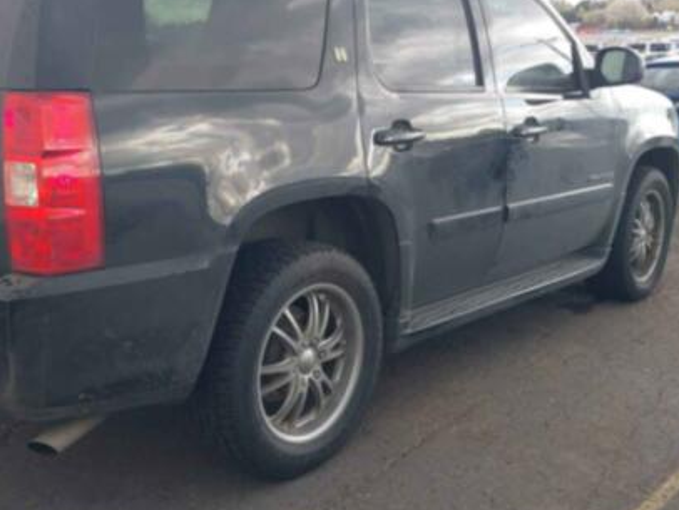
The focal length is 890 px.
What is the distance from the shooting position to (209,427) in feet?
9.87

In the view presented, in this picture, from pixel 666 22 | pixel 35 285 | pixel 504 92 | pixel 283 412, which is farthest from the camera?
pixel 666 22

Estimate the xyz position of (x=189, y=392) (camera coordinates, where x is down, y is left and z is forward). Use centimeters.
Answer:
(44, 48, 285)

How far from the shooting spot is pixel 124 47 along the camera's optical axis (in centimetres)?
257

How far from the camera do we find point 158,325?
2659 millimetres

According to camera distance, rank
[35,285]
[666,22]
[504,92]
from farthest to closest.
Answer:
[666,22] > [504,92] > [35,285]

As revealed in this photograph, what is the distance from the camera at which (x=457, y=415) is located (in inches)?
153

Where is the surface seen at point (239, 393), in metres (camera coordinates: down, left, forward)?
(0.46, 0.33, 2.94)

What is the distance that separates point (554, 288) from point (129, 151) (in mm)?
2792

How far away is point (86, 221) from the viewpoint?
8.04 ft

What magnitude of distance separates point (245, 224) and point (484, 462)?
53.8 inches

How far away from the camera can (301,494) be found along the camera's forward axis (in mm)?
3175

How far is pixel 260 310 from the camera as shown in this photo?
295 cm

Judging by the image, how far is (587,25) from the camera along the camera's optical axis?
213 ft

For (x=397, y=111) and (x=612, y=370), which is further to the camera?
(x=612, y=370)

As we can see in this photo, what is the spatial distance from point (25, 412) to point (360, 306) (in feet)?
4.40

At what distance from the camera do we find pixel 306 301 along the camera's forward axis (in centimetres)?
327

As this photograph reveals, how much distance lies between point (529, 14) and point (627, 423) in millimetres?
2050

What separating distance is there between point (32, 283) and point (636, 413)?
2704mm

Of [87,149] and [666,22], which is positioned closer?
[87,149]

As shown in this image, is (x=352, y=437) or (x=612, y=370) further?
(x=612, y=370)

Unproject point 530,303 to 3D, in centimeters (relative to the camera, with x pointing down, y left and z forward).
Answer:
(30, -117, 557)

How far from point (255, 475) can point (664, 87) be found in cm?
803
